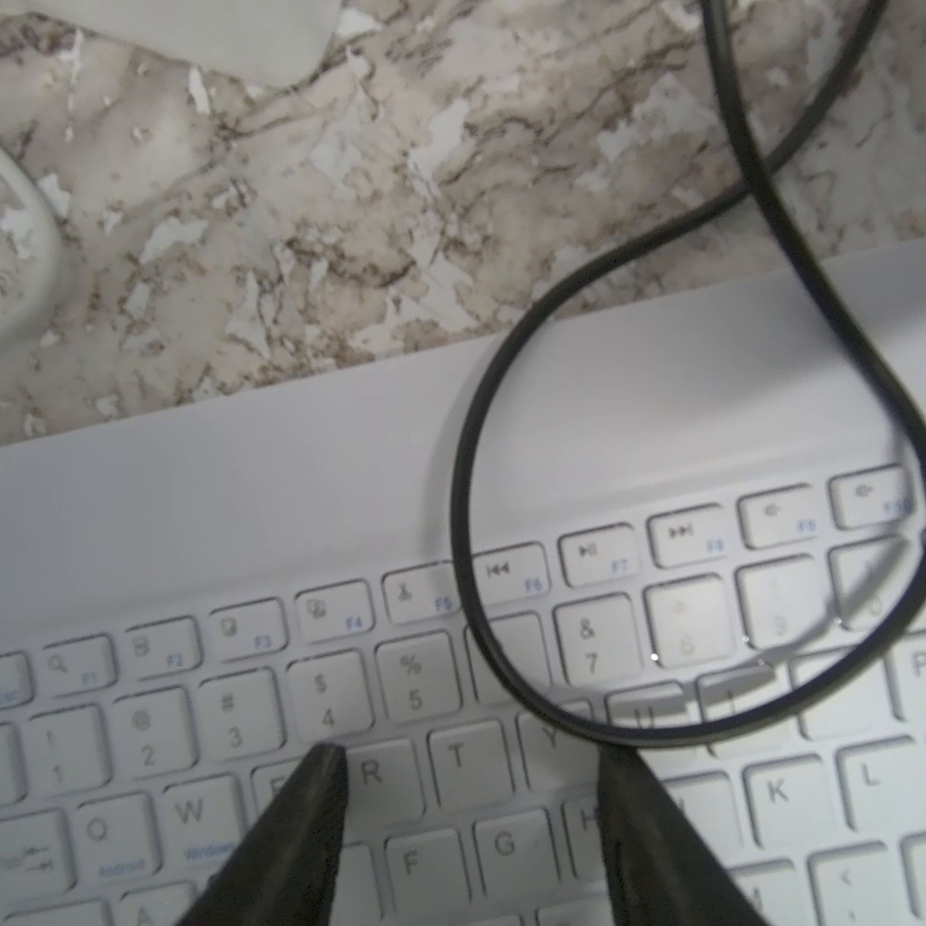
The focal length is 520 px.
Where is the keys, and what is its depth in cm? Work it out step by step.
Pixel: (457, 758)
Edges: (433, 773), (509, 757)
Apparent size = sqrt((509 - 433)^2 + (773 - 757)^2) = 78 px
Physical size ≈ 1.3 cm
Distance = focal length * physical size / apparent size = 520 * 1.3 / 78 = 8.7 cm
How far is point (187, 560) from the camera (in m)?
0.094
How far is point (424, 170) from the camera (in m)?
0.092
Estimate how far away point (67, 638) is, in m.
0.096
